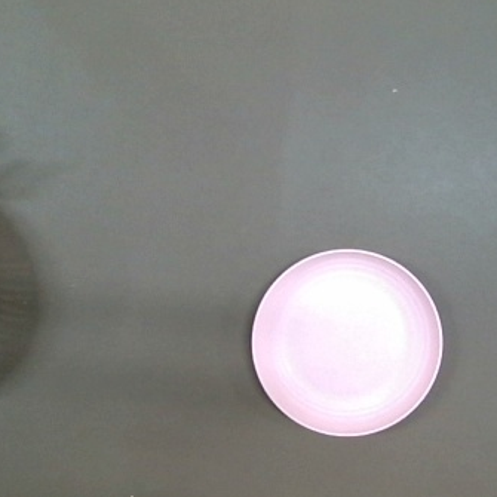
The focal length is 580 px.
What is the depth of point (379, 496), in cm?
63.9
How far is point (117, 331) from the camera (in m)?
0.62
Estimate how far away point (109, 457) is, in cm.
64.4
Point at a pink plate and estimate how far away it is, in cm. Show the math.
Pixel: (349, 341)
Endpoints: (251, 343), (442, 343)
Size in the image = 442 - 251 = 191 px
Physical size ≈ 19.8 cm
Depth = focal length * physical size / size in the image = 580 * 19.8 / 191 = 60.1 cm
